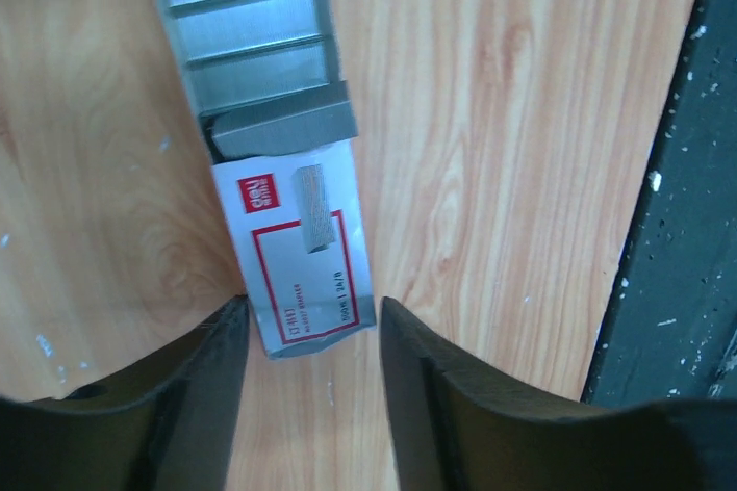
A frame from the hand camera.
Prompt: Estimate the left/right move needed to align the gripper with the black base rail at column 679, row 209.
Options: 13.7 cm right | 13.7 cm left
Response: 13.7 cm right

Prompt: Determine whether the gripper is lined up with the small white-and-red box at column 304, row 251 to a tolerance of 4 cm.
Options: Yes | No
Response: Yes

Prompt: How far ahead of the fingertips is the black base rail at column 679, row 209, measured along the gripper's pointing direction?
Options: 3.8 cm | 2.4 cm
Response: 3.8 cm

Prompt: What's the distance from my viewpoint to the small white-and-red box at column 304, row 251?
Options: 13.3 cm | 29.1 cm
Response: 13.3 cm

